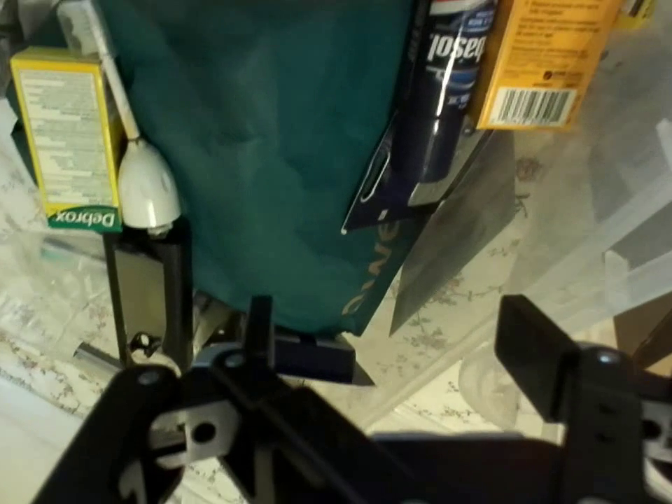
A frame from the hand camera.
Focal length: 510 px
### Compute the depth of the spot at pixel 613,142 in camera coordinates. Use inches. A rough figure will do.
10 in

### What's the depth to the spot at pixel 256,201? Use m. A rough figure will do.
0.25 m

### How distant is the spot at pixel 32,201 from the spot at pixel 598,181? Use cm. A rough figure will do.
66 cm

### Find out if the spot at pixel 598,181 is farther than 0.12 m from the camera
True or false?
true

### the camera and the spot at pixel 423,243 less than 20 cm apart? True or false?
false

